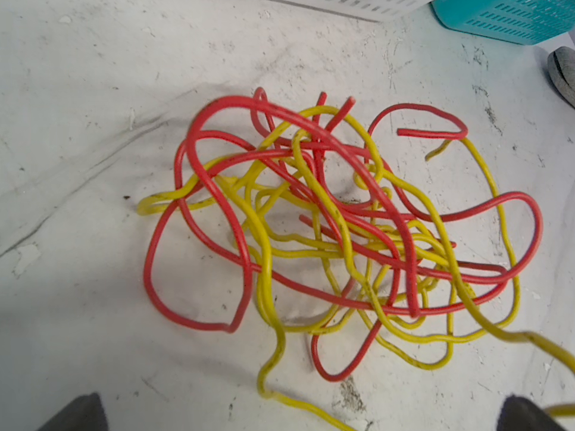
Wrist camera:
Pushed sideways the long way to the frame's border, which border does the teal basket at (521, 3) hit, right or left?
Answer: left
Which way, left or right, should the teal basket at (521, 3) be pushed, as seen from the camera, to bring it to the middle of the picture?
Answer: left
